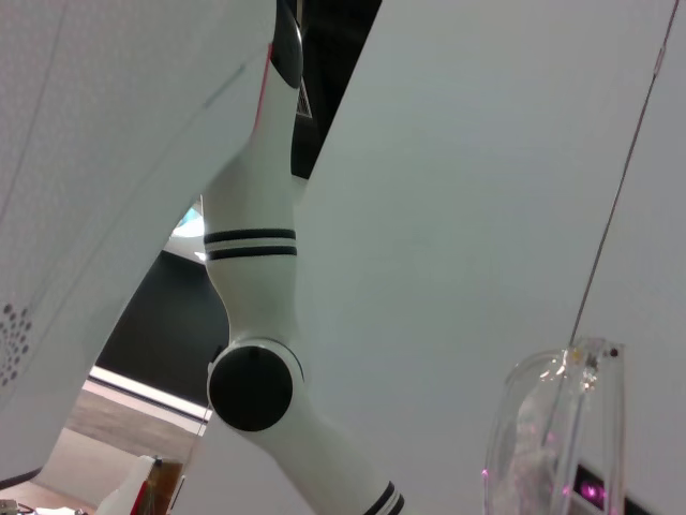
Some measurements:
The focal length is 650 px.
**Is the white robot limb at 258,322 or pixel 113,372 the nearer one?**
The white robot limb at 258,322 sits closer.

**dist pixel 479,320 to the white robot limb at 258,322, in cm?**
Somewhere around 41.4cm.

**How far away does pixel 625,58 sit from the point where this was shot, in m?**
About 0.890m from the camera.

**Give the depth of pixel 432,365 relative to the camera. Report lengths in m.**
Around 0.782m.

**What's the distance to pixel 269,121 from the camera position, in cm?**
That's 47.1cm.

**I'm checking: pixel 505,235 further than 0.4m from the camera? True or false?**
true

